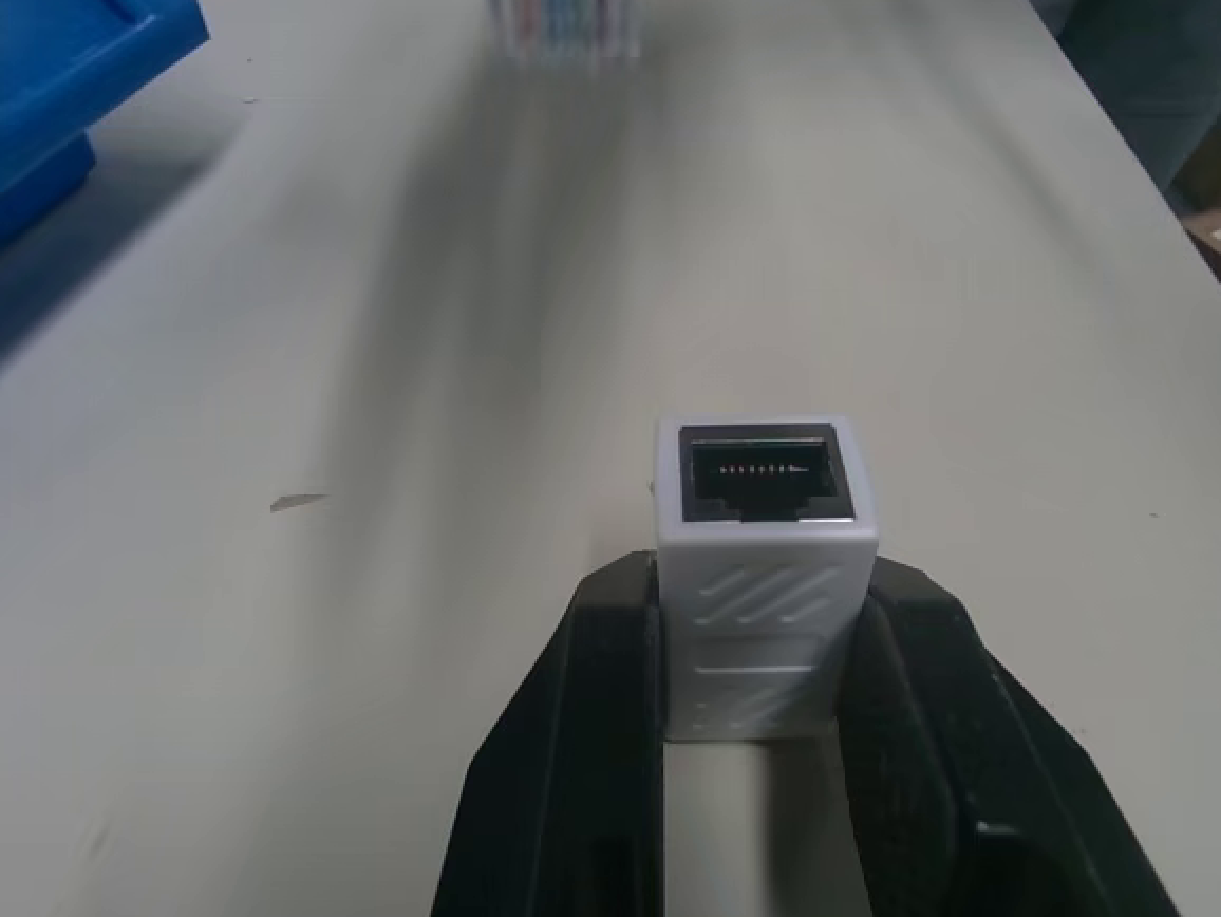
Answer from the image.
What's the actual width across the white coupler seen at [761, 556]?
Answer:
20 millimetres
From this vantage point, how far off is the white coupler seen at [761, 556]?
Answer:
77 millimetres
